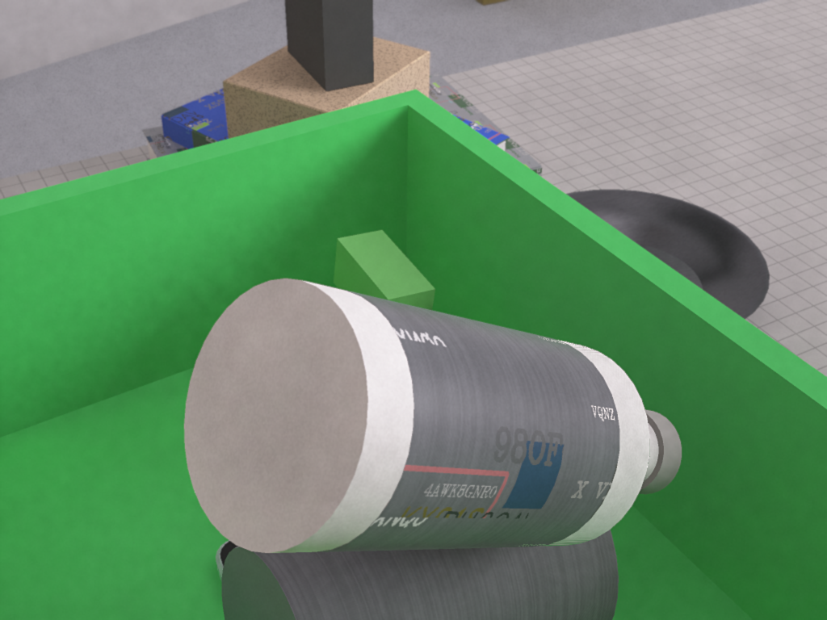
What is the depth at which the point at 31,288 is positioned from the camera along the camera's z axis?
0.479 meters

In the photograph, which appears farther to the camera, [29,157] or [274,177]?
[29,157]

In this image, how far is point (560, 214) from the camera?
0.459 meters

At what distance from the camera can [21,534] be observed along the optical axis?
46.4 cm

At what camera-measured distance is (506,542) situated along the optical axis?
0.971ft

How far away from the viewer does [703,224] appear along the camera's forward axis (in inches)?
25.43

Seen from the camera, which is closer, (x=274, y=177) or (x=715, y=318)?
(x=715, y=318)

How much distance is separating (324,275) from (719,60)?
470mm

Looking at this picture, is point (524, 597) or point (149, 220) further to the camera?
point (149, 220)

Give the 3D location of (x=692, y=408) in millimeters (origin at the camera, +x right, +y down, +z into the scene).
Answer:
(111, 39, 424)

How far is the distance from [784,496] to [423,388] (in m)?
0.208

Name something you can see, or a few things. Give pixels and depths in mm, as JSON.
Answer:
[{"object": "block", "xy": [379, 270], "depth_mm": 469}]

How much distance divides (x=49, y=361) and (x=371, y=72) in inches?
10.33

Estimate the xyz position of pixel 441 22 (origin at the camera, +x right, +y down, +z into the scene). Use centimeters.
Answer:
(8.7, -90.0, 332.7)

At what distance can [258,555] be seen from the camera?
33.2 centimetres

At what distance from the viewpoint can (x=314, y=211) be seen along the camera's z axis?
0.545 m

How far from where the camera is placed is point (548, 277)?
48.1 centimetres

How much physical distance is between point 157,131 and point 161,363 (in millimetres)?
236
